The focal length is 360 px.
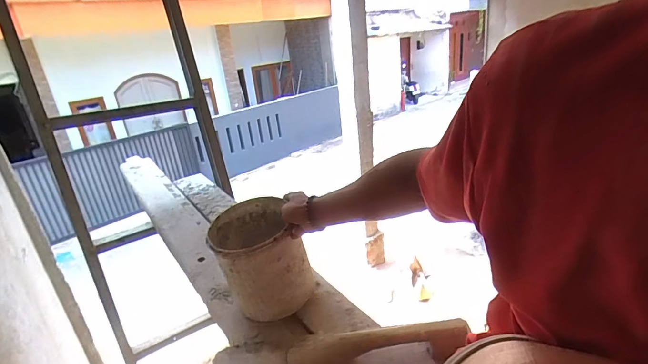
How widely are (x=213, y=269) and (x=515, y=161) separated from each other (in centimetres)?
83.5

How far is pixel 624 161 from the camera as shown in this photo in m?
0.174

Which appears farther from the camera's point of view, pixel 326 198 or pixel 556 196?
pixel 326 198

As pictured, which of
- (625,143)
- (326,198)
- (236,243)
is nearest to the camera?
(625,143)

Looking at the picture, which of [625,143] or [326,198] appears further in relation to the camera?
[326,198]

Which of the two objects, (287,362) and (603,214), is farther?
(287,362)

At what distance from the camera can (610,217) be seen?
0.178m

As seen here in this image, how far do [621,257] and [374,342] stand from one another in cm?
51.6

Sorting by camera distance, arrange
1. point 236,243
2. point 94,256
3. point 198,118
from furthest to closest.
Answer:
point 198,118 → point 94,256 → point 236,243

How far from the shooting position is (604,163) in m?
0.180

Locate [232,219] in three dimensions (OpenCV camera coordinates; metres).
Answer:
(-0.200, 0.083, 0.799)

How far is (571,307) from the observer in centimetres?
20.3

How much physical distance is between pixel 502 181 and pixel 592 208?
55 mm

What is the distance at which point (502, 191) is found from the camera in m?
0.234

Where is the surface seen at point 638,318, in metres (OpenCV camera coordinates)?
(0.151, 0.066, 0.174)

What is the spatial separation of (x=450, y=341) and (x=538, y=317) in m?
0.446

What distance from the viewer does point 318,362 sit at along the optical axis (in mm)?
631

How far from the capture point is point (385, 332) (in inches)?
24.83

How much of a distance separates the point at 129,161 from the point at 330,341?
1537 millimetres

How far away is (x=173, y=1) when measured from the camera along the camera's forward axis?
4.570 feet

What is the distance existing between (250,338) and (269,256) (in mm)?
187

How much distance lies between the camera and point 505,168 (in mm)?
228

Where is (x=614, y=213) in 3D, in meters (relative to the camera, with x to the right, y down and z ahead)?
(0.141, 0.015, 0.176)
